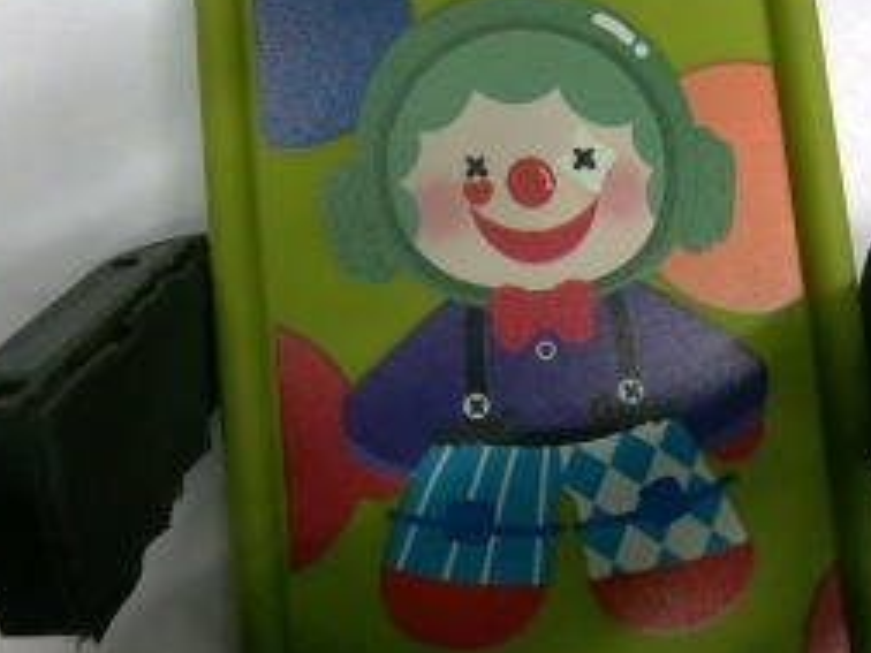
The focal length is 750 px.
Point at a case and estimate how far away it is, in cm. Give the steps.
Pixel: (551, 454)
Opposite edges: (217, 273), (845, 236)
Size in the image = sqrt((845 - 217)^2 + (273 - 236)^2) = 629 px
Real size ≈ 6.9 cm
Distance from the camera = focal length * real size / size in the image = 750 * 6.9 / 629 = 8.2 cm
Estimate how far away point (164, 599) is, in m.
0.097
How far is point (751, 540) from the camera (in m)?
0.080
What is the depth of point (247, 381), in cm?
8.2
